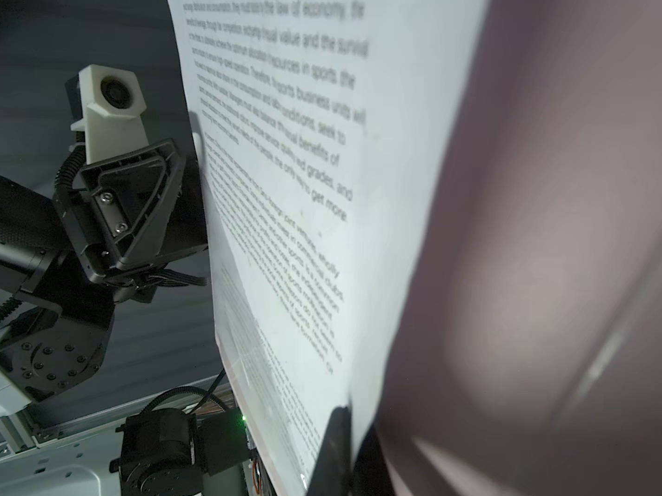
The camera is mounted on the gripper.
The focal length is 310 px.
Q1. Report the depth difference of the surface at column 158, row 169 with respect to the surface at column 437, row 487. (Unit: cm) Roughly is fine.
A1. 12

Q2. Could you tell me how far apart the surface at column 24, row 472 and the surface at column 271, row 213 really are (cm)? Roughly is fine.
A2. 41

Q3. What is the depth value of the surface at column 78, row 300 (cm)? Roughly is fine.
A3. 28

Q4. Give the depth of the surface at column 271, row 213 relative to the camera. (Unit: cm) Roughly is fine.
A4. 12

Q5. If you measured straight from the surface at column 78, row 300 to the surface at column 247, row 115 with a ruler, what would you get (cm)? Roughly is fine.
A5. 26

Q6. Find the depth of the surface at column 35, row 152. (Unit: cm) Roughly is fine.
A6. 46

Q7. Estimate the real-world distance between the surface at column 437, row 487 and the surface at column 158, row 169. (Unit: cm) Roughly is fine.
A7. 21

